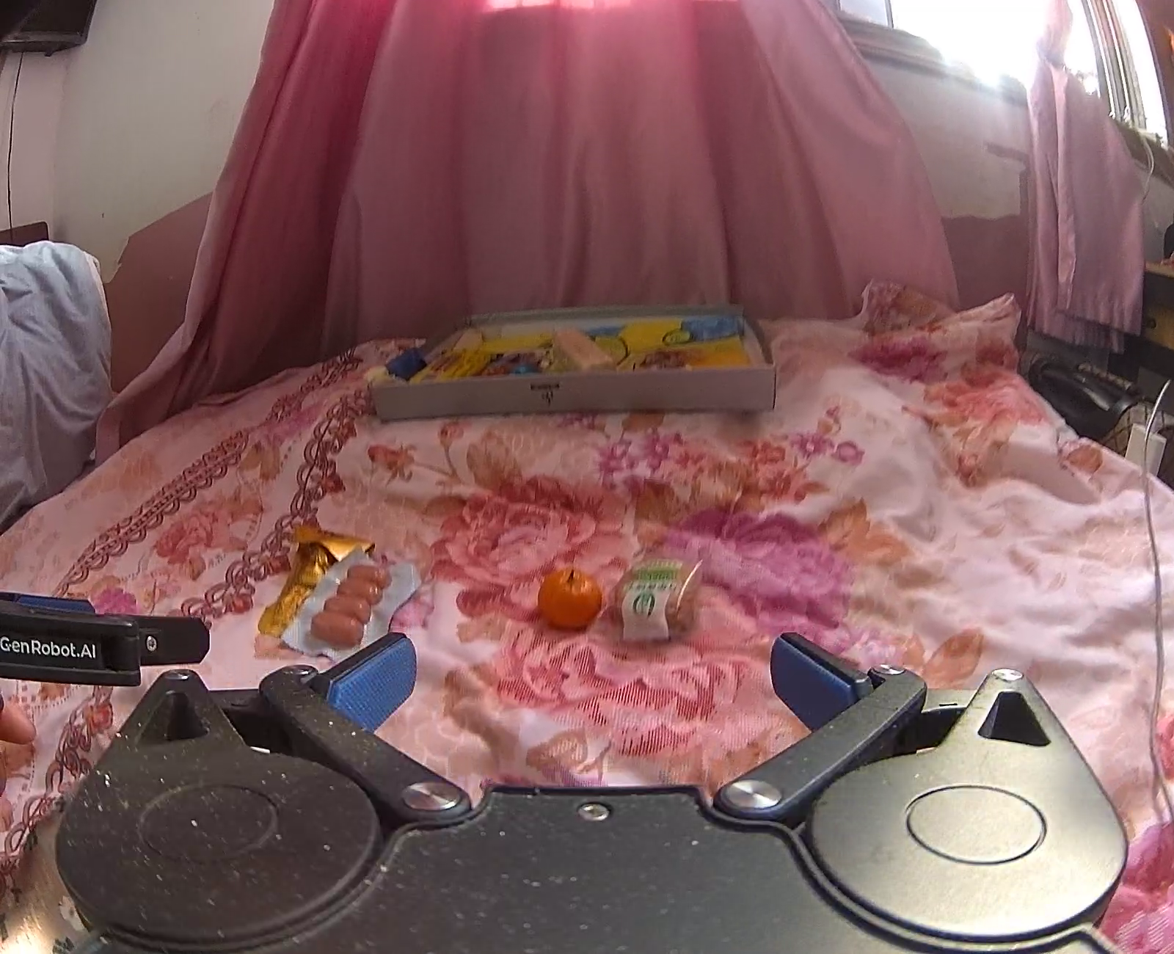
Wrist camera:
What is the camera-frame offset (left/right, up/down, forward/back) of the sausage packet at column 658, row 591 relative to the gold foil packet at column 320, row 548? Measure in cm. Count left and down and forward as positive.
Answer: -22.6, +1.7, -5.0
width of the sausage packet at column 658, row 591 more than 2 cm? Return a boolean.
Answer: True
